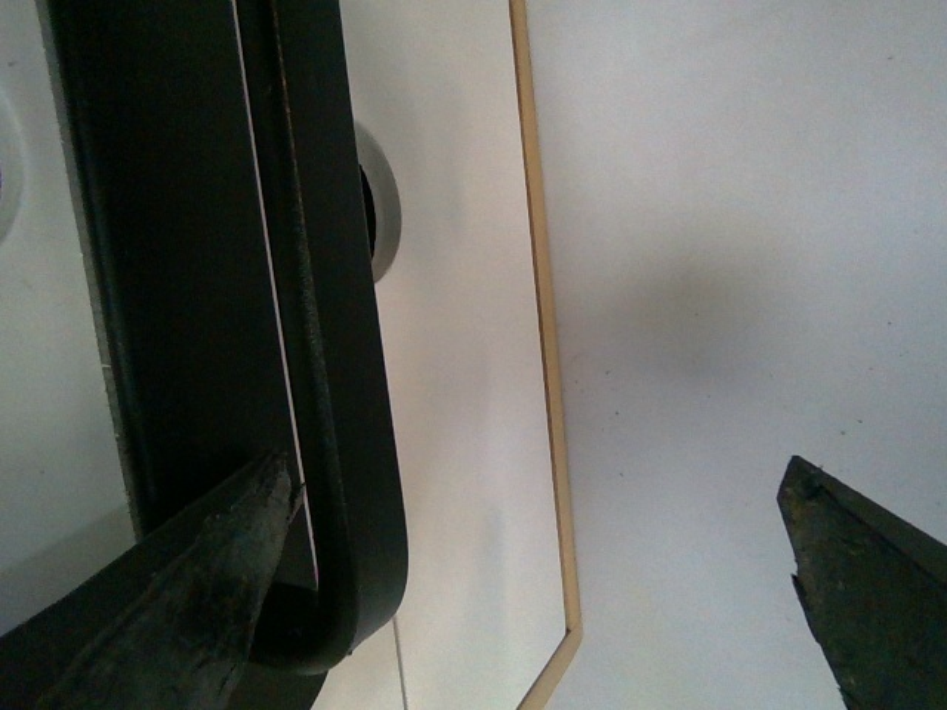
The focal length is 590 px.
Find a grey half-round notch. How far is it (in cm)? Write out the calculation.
Pixel: (379, 198)
Opposite edges: (374, 136), (390, 268)
Apparent size = √((390 - 374)² + (268 - 136)²) = 133 px
Actual size ≈ 3.0 cm
Distance = focal length · actual size / apparent size = 590 · 3.0 / 133 = 13.3 cm
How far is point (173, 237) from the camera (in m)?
0.079
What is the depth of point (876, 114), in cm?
17.3
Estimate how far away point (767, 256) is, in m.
0.193
